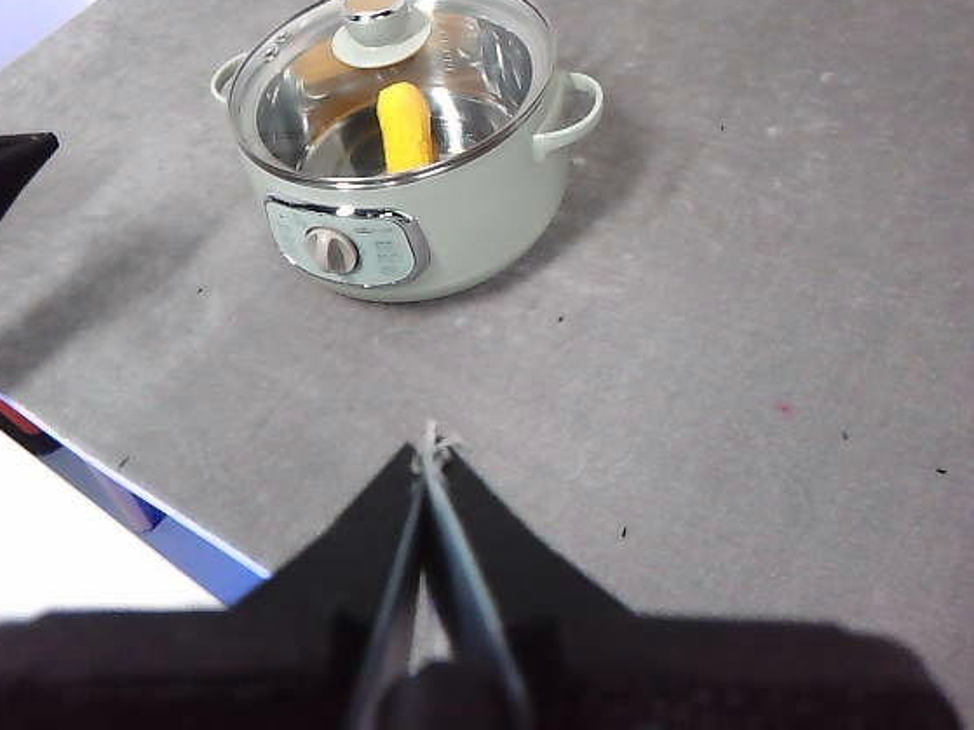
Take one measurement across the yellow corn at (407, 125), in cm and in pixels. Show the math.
Physical size: about 3.8 cm
Edge pixels: (381, 131), (429, 122)
Size in pixels = sqrt((429 - 381)^2 + (131 - 122)^2) = 49 px
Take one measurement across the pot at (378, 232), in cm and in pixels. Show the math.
Physical size: about 21.8 cm
Edge pixels: (264, 210), (552, 65)
Size in pixels = sqrt((552 - 264)^2 + (210 - 65)^2) = 322 px
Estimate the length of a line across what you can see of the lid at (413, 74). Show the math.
Physical size: about 22.9 cm
Edge pixels: (235, 126), (550, 36)
Size in pixels = sqrt((550 - 235)^2 + (126 - 36)^2) = 328 px
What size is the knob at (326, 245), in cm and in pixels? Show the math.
Physical size: about 3.9 cm
Edge pixels: (310, 229), (352, 271)
Size in pixels = sqrt((352 - 310)^2 + (271 - 229)^2) = 59 px
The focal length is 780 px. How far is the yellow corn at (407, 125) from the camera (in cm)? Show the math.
Depth = focal length * physical size / size in pixels = 780 * 3.8 / 49 = 60.5 cm
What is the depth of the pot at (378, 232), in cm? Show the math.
Depth = focal length * physical size / size in pixels = 780 * 21.8 / 322 = 52.8 cm
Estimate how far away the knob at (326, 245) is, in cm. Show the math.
Depth = focal length * physical size / size in pixels = 780 * 3.9 / 59 = 51.6 cm
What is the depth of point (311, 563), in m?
0.09
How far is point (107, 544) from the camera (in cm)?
55.9
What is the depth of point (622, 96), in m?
0.70
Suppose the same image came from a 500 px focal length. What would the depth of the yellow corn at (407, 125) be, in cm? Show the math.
Depth = focal length * physical size / size in pixels = 500 * 3.8 / 49 = 38.8 cm
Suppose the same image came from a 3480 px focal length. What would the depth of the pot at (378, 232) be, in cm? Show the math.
Depth = focal length * physical size / size in pixels = 3480 * 21.8 / 322 = 235.6 cm
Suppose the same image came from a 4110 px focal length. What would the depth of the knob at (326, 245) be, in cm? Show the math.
Depth = focal length * physical size / size in pixels = 4110 * 3.9 / 59 = 271.7 cm
